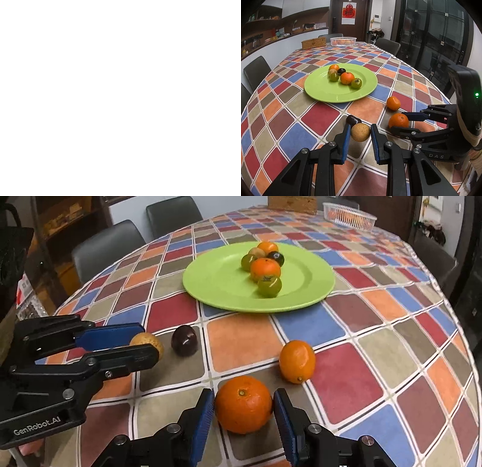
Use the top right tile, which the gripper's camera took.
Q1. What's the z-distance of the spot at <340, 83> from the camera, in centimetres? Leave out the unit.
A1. 26.6

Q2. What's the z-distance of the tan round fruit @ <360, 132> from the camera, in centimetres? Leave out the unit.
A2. 11.2

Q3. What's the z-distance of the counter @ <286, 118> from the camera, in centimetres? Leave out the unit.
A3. 16.1

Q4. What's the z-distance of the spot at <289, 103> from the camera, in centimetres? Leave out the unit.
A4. 19.6

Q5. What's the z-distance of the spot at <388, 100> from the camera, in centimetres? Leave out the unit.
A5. 20.4

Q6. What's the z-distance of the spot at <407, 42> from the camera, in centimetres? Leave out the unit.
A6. 136.8

